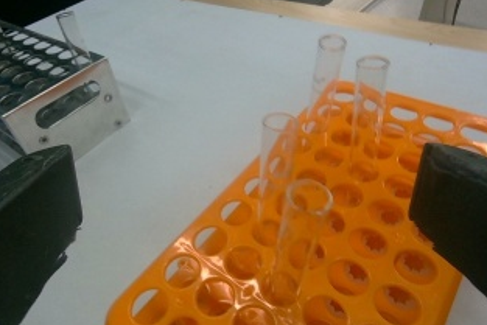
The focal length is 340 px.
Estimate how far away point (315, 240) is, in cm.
12.2
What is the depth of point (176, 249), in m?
0.181
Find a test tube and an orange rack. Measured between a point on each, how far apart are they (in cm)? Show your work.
Test tube: at (372, 64), depth ≈ 16.3 cm
Orange rack: at (380, 285), depth ≈ 15.3 cm
Difference across the image ≈ 10.3 cm
Depth difference = 16.3 - 15.3 = 1.0 cm
Straight-line distance = sqrt(difference across the image^2 + depth difference^2) = sqrt(10.3^2 + 1.0^2) = 10.3 cm
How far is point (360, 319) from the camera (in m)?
0.144
